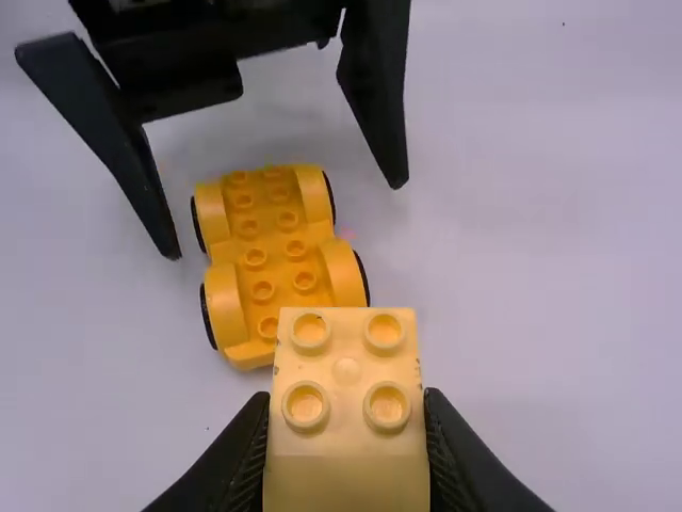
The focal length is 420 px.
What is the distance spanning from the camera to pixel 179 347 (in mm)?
167

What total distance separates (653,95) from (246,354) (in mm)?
314

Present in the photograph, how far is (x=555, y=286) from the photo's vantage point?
0.612 feet

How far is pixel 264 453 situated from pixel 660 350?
0.555ft

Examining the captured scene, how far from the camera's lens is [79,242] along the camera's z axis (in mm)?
199

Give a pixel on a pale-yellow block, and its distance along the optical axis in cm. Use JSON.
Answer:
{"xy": [346, 405], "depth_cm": 8.4}

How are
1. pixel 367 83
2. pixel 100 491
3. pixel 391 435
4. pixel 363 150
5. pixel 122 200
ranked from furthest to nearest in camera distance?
1. pixel 363 150
2. pixel 122 200
3. pixel 367 83
4. pixel 100 491
5. pixel 391 435

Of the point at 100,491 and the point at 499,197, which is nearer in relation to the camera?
the point at 100,491

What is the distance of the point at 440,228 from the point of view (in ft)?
0.676

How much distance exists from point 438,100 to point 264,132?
115 mm

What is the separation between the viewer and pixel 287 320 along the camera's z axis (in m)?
0.096

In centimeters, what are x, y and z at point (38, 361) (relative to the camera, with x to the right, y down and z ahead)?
(-12.0, 4.0, 16.4)

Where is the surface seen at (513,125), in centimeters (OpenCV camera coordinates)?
(10.6, -8.4, 25.8)

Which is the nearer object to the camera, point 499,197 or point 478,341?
point 478,341

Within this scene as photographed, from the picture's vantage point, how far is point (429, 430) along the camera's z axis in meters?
0.078

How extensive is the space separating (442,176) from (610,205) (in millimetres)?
88

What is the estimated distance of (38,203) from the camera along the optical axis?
0.215 m

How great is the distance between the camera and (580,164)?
0.236m
